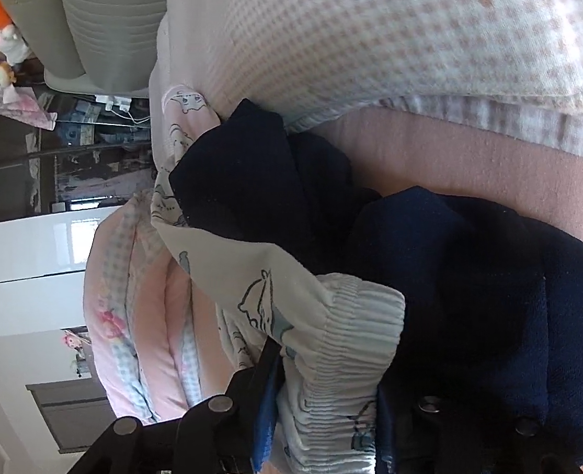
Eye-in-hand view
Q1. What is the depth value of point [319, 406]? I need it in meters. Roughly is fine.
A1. 0.07

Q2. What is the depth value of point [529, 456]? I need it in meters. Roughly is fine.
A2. 0.04

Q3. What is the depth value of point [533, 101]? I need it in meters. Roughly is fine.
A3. 0.07

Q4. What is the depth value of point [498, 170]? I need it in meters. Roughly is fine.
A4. 0.10

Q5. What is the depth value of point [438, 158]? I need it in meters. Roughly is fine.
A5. 0.12

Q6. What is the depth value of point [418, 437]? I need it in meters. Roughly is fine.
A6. 0.06

